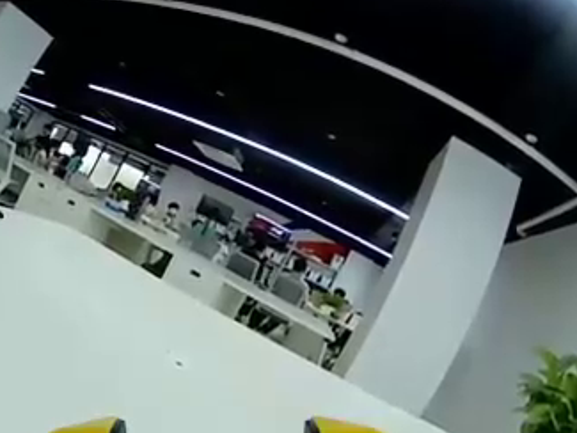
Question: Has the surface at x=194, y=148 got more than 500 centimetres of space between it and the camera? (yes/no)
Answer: no

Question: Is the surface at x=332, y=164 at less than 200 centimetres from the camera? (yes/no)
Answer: no

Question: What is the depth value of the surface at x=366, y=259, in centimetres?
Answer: 405.8 centimetres

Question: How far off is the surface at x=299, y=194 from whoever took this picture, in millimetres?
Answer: 4020 millimetres

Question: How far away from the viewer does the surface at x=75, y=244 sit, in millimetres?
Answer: 822 millimetres

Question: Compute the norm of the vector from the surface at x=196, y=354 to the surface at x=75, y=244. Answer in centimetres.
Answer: 49.2 centimetres

